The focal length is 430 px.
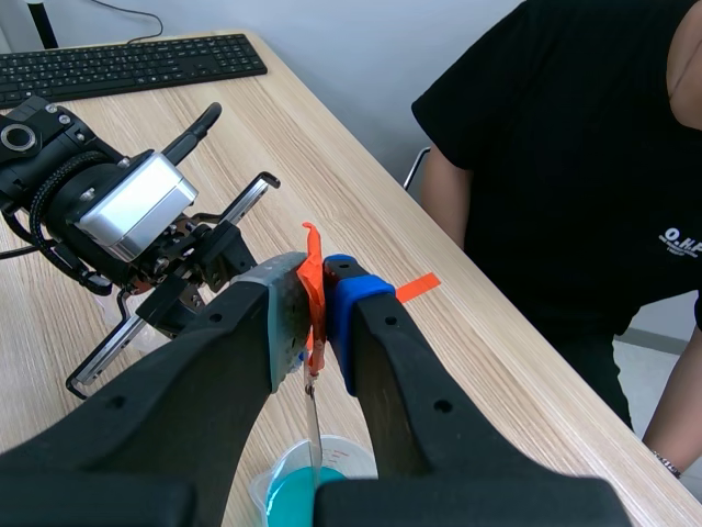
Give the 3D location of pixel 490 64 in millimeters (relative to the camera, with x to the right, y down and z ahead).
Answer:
(172, -254, 549)

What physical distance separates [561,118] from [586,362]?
0.412m

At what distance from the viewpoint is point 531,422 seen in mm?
451

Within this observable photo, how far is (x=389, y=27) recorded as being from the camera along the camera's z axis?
31.98 inches

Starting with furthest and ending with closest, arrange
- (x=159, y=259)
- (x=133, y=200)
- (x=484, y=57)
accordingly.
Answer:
(x=484, y=57), (x=159, y=259), (x=133, y=200)

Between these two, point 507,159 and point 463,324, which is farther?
point 507,159

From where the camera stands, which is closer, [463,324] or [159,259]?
[159,259]

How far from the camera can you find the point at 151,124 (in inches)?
24.82

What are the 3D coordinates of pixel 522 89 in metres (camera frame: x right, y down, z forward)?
(0.208, -0.216, 0.537)

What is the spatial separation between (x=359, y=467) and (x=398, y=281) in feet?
0.791

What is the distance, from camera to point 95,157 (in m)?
0.253

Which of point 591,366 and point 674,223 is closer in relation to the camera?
point 674,223

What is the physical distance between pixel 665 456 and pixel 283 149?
0.695m

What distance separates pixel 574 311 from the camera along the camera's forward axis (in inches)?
26.38

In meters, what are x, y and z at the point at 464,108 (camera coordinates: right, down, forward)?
(0.148, -0.211, 0.590)

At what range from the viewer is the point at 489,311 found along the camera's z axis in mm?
532

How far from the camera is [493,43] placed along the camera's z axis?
544 mm

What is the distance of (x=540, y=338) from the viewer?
0.519m

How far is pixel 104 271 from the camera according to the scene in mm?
248

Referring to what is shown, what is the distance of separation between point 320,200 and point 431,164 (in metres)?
0.210

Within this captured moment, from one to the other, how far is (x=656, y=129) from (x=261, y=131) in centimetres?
52.1

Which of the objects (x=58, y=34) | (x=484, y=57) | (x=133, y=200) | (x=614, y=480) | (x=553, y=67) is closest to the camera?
(x=133, y=200)

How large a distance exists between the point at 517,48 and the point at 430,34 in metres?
0.347
